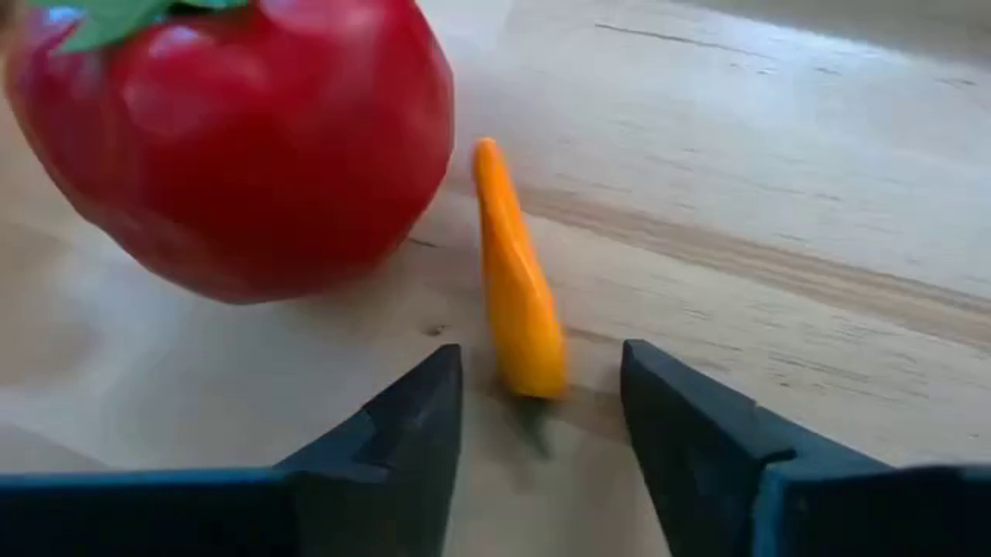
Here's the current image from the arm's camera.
Please say if the red fruit at x=239, y=133 is on the left or right of the tool.
left
Please report the distance between the lens and the red fruit at x=239, y=133. In centimetres, please.
approx. 6.8cm
